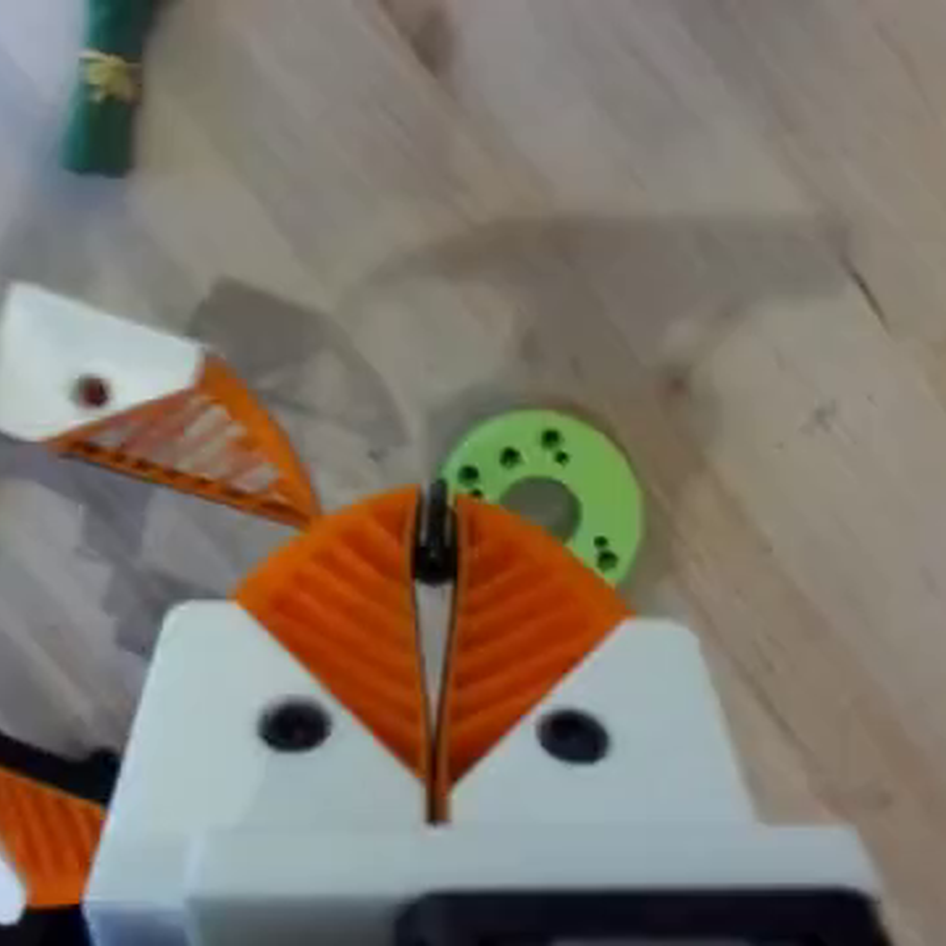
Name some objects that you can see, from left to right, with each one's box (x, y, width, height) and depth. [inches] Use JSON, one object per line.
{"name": "dark green bundle", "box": [63, 0, 97, 176], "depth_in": 15.2}
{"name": "green plastic ring", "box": [441, 410, 203, 176], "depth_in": 16.0}

